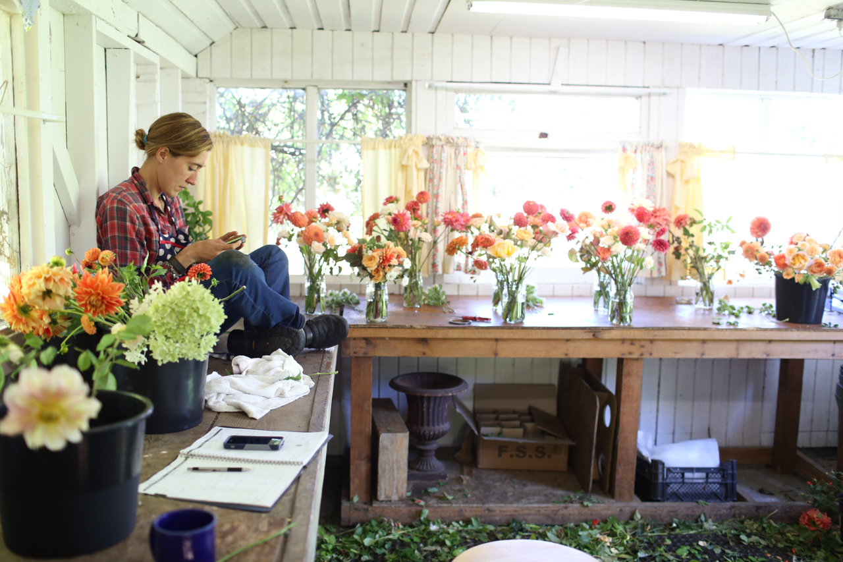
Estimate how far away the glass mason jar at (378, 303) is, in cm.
305.3
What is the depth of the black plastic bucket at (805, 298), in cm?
322.1
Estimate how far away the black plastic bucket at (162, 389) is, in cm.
149.9
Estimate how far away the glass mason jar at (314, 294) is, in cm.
321.8
